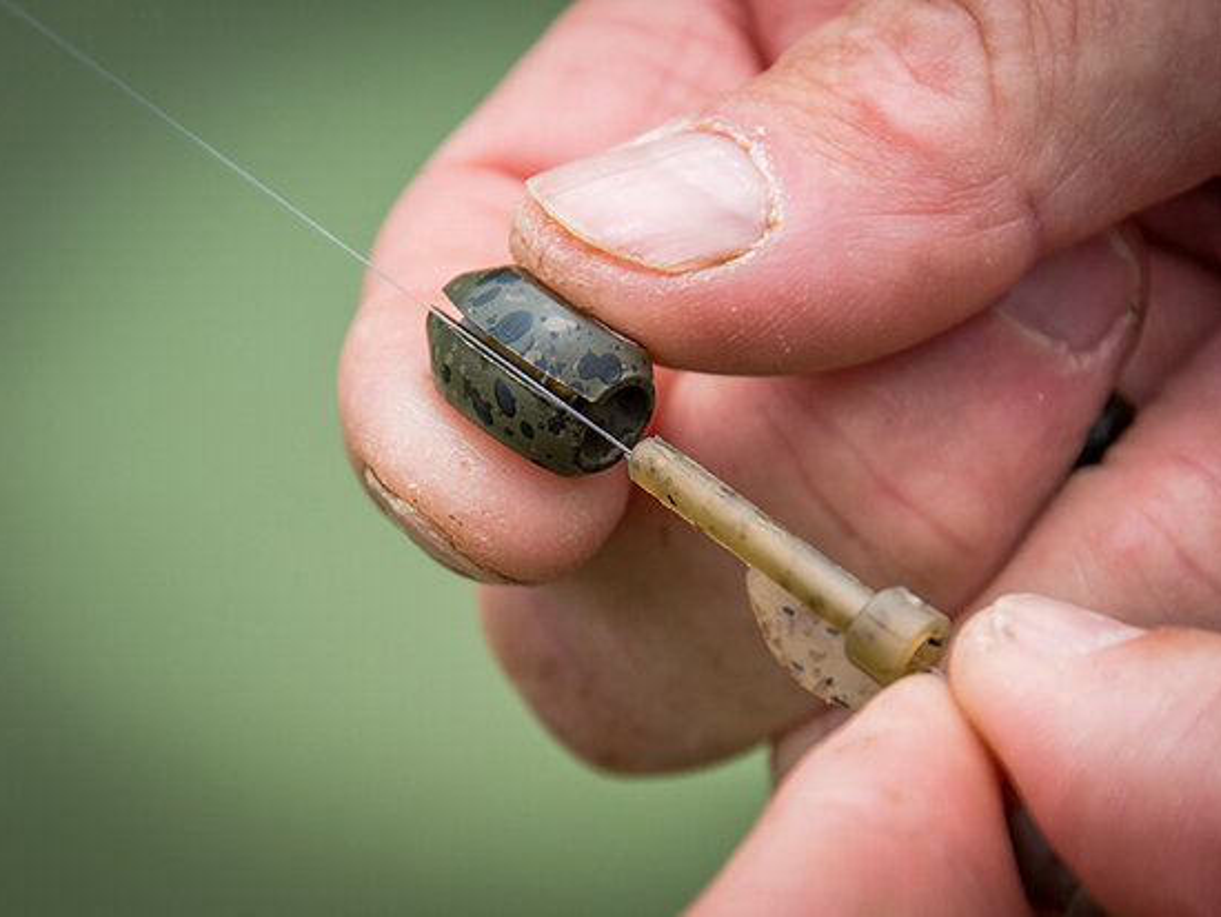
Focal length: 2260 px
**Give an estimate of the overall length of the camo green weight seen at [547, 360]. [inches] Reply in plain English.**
At full length, the camo green weight seen at [547, 360] measures close to 0.5 inches.

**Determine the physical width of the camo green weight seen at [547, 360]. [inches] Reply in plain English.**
The width of the camo green weight seen at [547, 360] is 0.3 inches.

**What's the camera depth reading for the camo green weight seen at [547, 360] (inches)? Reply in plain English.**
The camo green weight seen at [547, 360] is at a depth of 4.9 inches.

